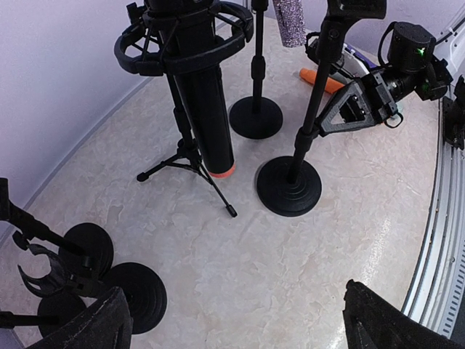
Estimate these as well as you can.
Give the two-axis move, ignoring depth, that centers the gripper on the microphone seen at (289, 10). 0.073 m to the right, 0.155 m up
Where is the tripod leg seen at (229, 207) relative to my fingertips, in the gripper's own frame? 0.005 m to the left, 0.139 m down, 0.282 m forward
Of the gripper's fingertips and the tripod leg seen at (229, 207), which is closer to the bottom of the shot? The gripper's fingertips
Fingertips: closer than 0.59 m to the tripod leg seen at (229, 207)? Yes
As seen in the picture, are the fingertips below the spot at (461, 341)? No
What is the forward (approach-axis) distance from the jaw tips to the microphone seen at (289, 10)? 0.284 m
